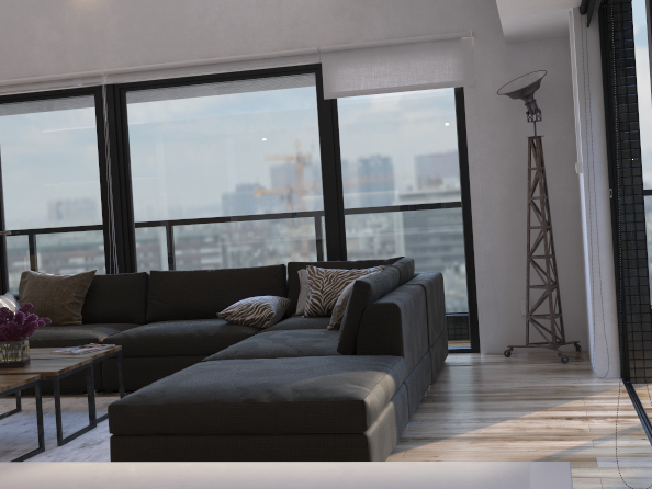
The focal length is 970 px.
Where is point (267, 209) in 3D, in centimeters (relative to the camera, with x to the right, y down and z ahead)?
(-42, -25, 691)

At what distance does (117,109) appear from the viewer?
279 inches

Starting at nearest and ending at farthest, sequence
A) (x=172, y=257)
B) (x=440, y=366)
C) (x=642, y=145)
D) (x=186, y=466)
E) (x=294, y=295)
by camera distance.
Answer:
(x=186, y=466), (x=440, y=366), (x=294, y=295), (x=172, y=257), (x=642, y=145)

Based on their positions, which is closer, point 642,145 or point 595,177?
point 595,177

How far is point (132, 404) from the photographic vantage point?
3659 millimetres

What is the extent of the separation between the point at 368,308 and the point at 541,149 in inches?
89.3

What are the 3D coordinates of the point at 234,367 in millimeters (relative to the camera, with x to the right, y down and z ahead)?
(-389, 522, 4129)

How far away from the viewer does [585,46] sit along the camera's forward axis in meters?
5.36

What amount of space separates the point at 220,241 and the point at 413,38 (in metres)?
1.98

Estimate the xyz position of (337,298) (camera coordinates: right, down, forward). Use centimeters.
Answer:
(7, 32, 581)

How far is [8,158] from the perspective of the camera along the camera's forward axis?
7.33 meters

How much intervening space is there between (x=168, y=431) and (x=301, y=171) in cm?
347

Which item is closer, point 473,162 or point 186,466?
point 186,466

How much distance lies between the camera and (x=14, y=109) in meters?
7.30

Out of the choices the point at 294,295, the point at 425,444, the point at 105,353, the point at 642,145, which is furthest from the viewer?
the point at 642,145

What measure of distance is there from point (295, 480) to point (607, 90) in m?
4.65

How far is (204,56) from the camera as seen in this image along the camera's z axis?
687cm

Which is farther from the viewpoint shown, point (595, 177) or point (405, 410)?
point (595, 177)

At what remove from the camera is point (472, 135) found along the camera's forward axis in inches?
256

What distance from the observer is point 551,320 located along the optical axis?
6.09m

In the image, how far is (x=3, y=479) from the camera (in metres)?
1.20

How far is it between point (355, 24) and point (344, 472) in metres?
5.77

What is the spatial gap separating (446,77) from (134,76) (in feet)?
7.35
